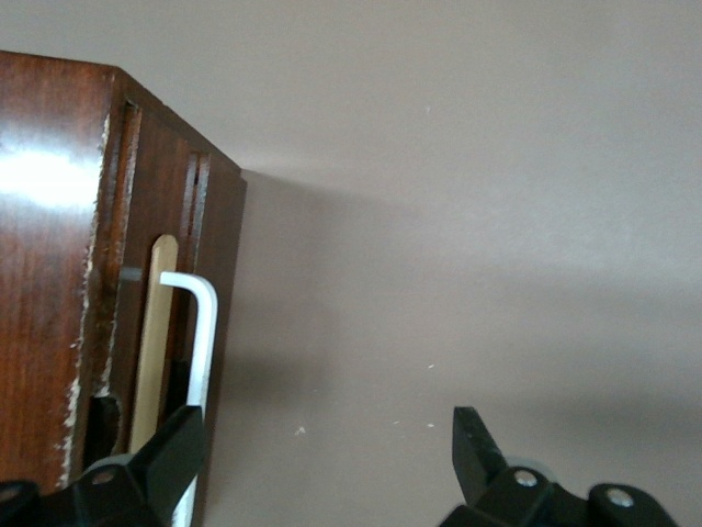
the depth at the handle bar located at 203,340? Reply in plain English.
Approximately 246 mm.
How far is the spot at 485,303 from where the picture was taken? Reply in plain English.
Depth: 394 mm.
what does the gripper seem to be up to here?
it looks like it's reaching for the cabinet handle, probably to open or close the door.
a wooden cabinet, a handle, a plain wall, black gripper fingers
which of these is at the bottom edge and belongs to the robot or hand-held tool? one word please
fingers
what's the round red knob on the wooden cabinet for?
there's no round red knob, the cabinet has a pale, bar-shaped handle.
